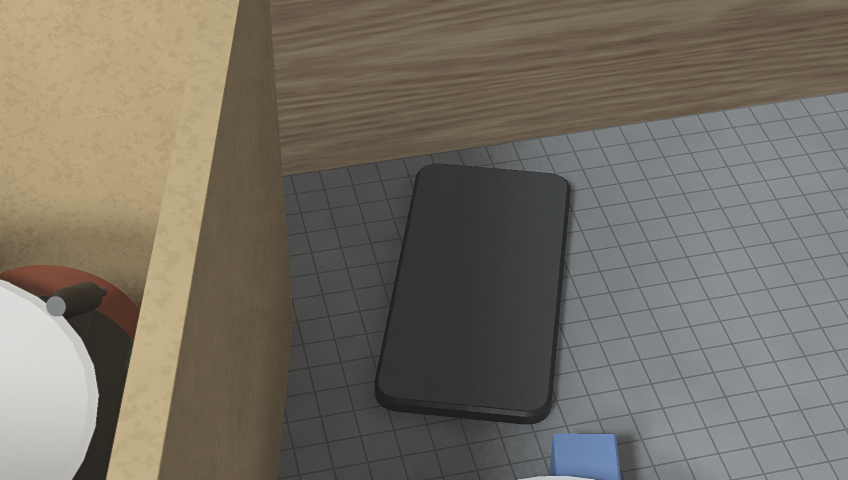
Who's closer to the camera, the plug at (75, 299) or the spot at (844, 453)? -> The plug at (75, 299) is closer to the camera.
What is the depth separation between the spot at (17, 479) and the spot at (544, 7), the farther of the two? -> My estimate is 61.2 in.
Find the depth of the phone at (477, 296). -> The phone at (477, 296) sits about 27.1 in away.
